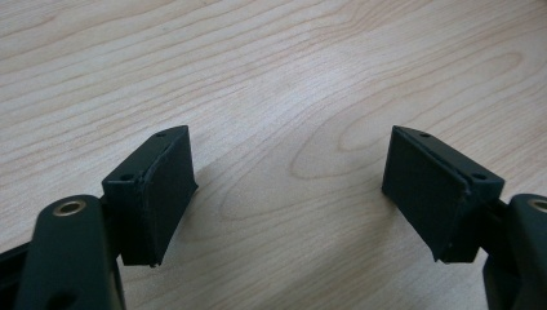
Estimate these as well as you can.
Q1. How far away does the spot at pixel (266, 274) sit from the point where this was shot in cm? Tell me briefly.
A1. Roughly 9.0 cm from the viewpoint.

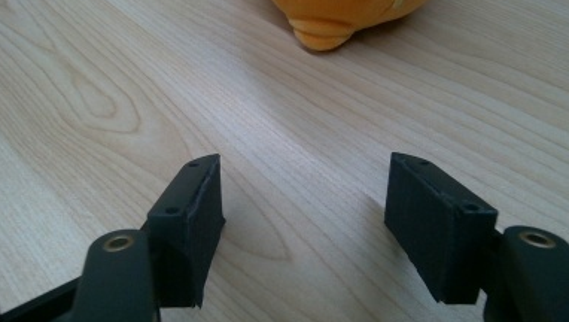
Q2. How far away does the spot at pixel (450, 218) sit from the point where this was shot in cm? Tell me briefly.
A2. Roughly 6.6 cm from the viewpoint.

